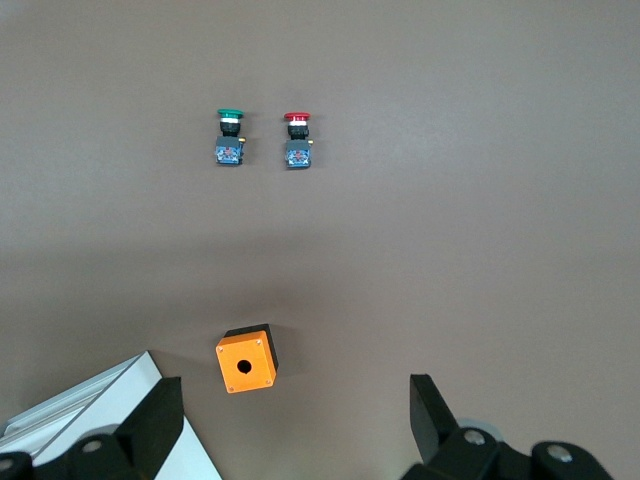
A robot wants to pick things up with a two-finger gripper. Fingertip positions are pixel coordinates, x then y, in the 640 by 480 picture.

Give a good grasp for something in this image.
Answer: [[215, 136], [253, 140]]

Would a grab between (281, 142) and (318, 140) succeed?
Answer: Yes

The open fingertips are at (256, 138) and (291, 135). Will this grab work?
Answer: No

